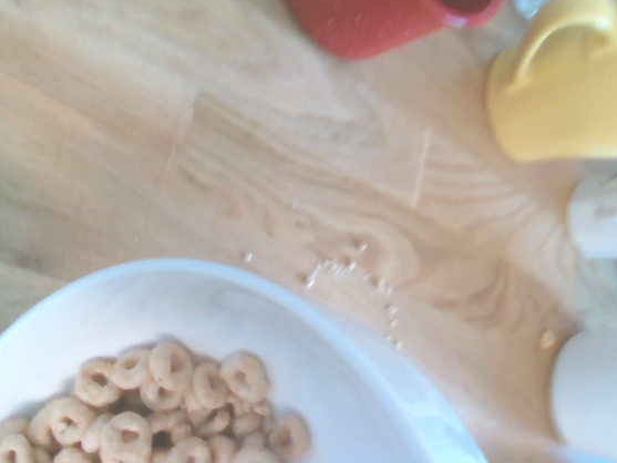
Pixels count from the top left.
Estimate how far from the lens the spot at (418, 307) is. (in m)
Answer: 0.378
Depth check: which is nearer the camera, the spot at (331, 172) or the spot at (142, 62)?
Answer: spot at (142, 62)
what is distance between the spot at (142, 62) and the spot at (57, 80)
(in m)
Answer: 0.037
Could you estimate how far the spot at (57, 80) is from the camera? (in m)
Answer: 0.257
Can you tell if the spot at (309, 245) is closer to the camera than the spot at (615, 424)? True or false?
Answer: True
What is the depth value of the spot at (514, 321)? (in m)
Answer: 0.432
